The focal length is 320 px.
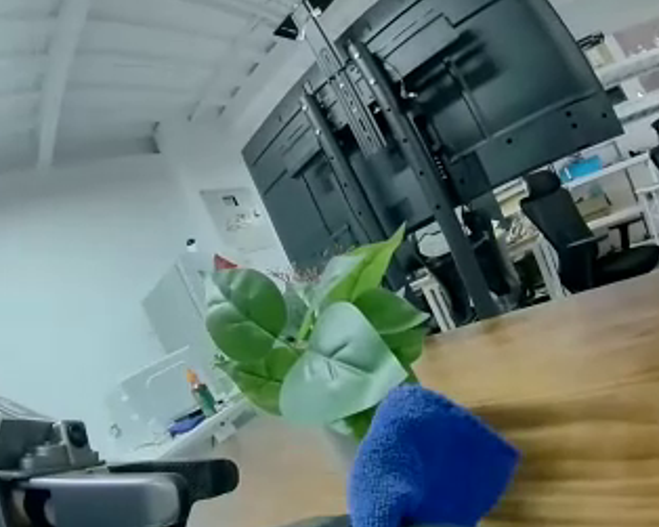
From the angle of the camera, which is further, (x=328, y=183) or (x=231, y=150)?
(x=231, y=150)

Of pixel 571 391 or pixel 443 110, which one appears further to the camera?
pixel 443 110

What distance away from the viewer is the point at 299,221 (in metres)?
1.228

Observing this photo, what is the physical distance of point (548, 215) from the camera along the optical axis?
1.806 meters

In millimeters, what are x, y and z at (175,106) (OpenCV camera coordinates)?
(-1153, -1214, 2357)

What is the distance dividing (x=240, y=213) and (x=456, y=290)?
5.513 ft

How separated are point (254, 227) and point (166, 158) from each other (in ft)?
2.714

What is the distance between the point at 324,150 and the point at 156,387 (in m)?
0.964

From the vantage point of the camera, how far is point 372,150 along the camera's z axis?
0.878m

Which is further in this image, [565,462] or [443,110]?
[443,110]

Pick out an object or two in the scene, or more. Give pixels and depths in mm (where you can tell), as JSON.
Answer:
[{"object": "blue cloth", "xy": [404, 456], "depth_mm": 87}, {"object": "green plant", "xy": [313, 345]}]

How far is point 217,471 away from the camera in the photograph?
19.0 cm

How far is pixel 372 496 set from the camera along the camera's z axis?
0.079m

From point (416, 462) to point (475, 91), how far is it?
88.2 centimetres

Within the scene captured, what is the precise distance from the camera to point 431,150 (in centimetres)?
82.6

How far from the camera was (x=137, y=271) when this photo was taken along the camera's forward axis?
1.926 m

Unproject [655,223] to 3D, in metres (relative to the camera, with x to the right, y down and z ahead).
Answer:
(2.913, -0.613, 2.103)

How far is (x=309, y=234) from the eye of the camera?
1.206 metres
